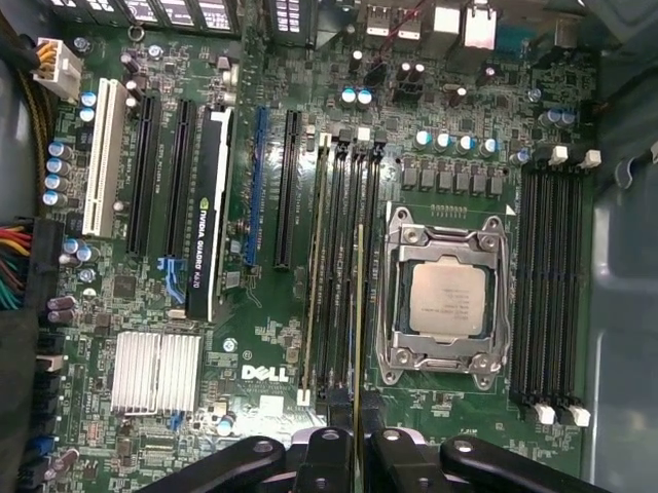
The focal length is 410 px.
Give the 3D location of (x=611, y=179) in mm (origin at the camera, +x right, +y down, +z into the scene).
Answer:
(170, -44, 241)

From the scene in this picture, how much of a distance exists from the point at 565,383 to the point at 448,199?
12.9cm

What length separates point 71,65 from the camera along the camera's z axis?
0.726 ft

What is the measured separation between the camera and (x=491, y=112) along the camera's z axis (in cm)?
24.8

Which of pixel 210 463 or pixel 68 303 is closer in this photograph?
pixel 210 463

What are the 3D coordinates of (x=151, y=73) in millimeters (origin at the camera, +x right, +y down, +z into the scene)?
(-103, -105, 237)

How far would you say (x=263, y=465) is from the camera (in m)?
0.096

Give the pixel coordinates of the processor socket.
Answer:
[445,298]

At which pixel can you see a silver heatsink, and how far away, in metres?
[157,373], 0.219 metres

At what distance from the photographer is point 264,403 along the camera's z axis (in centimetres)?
23.1

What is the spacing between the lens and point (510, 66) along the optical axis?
0.251 metres

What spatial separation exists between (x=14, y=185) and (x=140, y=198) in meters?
0.062

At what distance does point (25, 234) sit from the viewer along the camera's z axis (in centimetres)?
20.3

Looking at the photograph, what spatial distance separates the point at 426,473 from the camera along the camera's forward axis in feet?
0.298

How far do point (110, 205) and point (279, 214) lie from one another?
3.67 inches

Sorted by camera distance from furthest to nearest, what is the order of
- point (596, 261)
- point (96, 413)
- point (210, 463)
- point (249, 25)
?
point (596, 261), point (96, 413), point (249, 25), point (210, 463)

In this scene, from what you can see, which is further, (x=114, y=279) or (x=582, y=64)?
(x=582, y=64)

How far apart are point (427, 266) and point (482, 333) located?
51 mm

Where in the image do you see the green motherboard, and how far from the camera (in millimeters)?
[258, 340], 233 millimeters

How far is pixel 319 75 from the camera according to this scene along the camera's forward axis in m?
0.243
